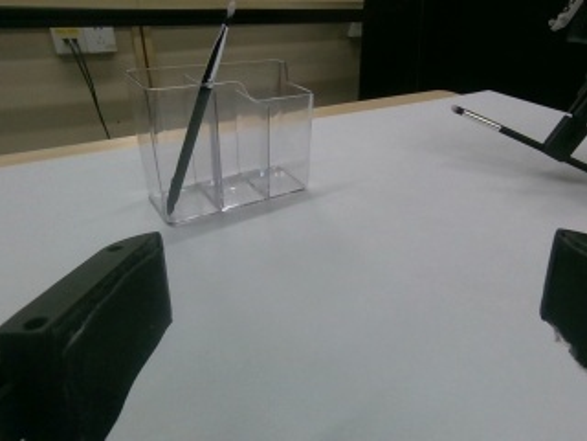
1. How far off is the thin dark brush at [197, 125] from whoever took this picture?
approximately 27 cm
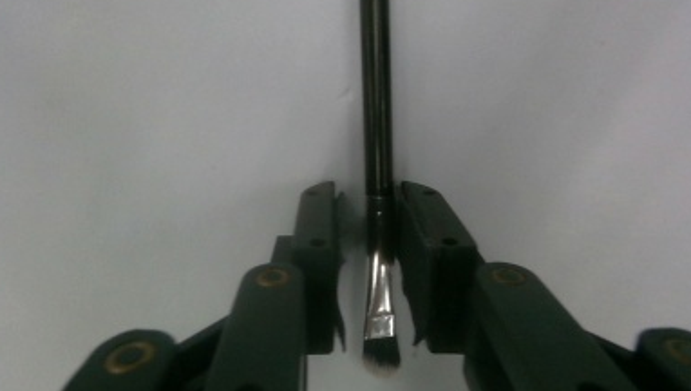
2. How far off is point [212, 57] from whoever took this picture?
approximately 10 cm
